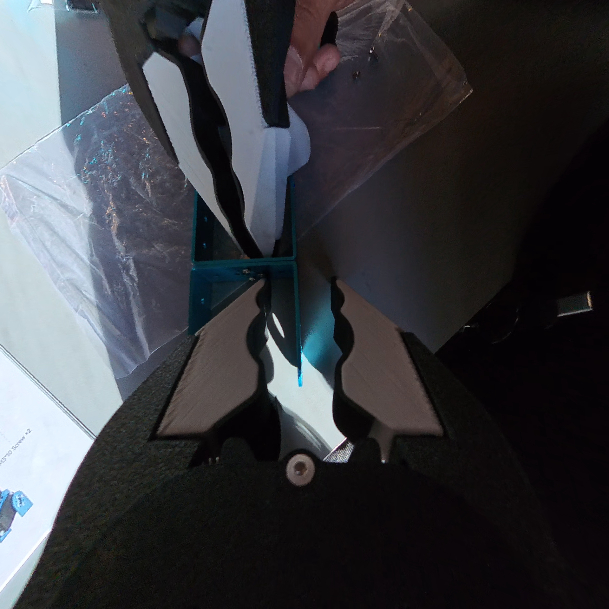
Give the depth of the spot at (407, 277) relative to the camera.
About 156 mm.

For the log: distance between the spot at (561, 242) and the spot at (111, 244)?
About 279 mm.

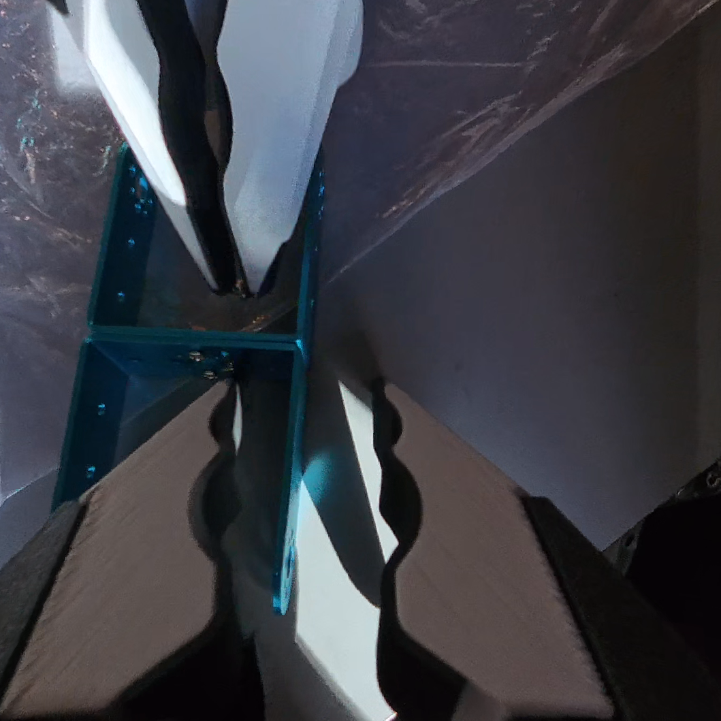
Give the depth of the spot at (97, 572) relative to the camera.
About 72 mm.

For the log: distance between the spot at (639, 670) and the spot at (616, 517)?
About 88 mm.

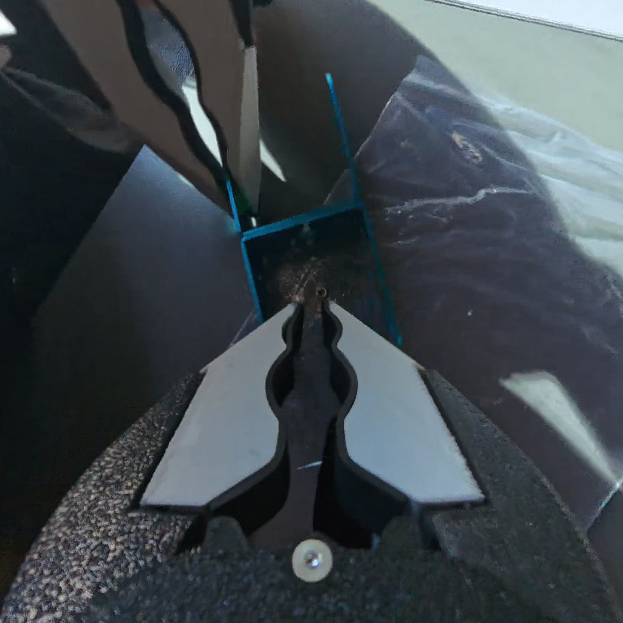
Give the depth of the spot at (597, 528) relative to the camera.
About 136 mm.

For the log: distance between the spot at (468, 436) and the spot at (259, 241)?
About 121 mm.

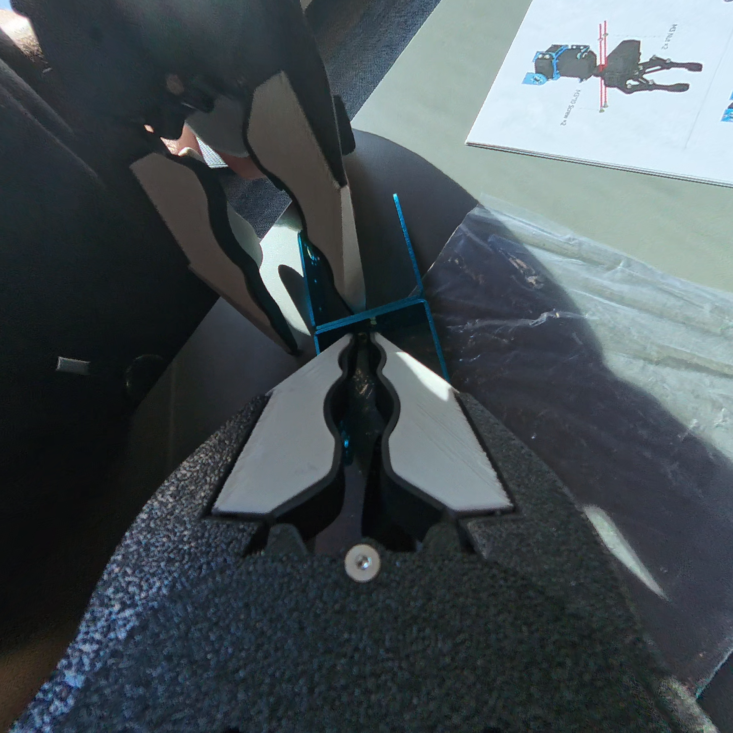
Give the depth of the spot at (525, 466) relative to the camera.
About 72 mm.

For the log: distance between the spot at (525, 466) and the spot at (661, 444)?
About 100 mm.

